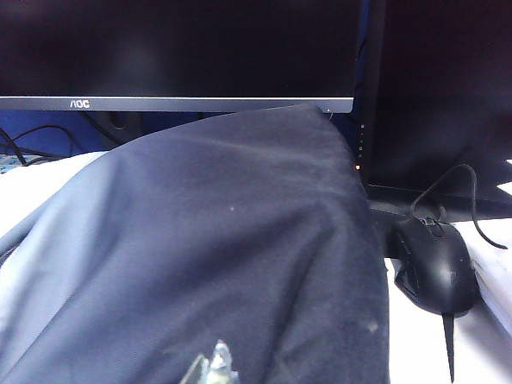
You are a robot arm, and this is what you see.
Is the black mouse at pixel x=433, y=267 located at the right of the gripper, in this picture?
Yes.
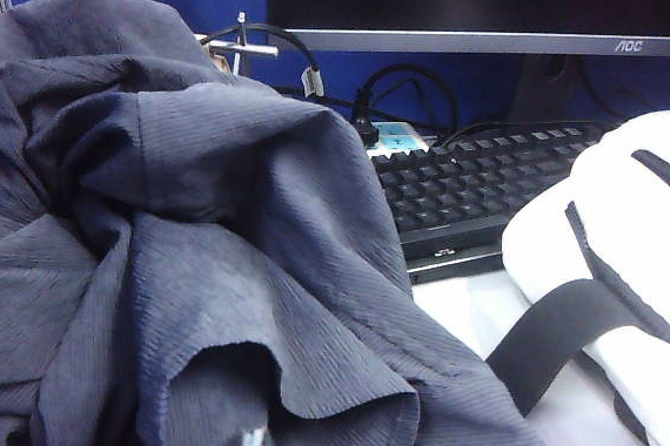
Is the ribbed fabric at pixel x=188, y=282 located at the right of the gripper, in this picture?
No.
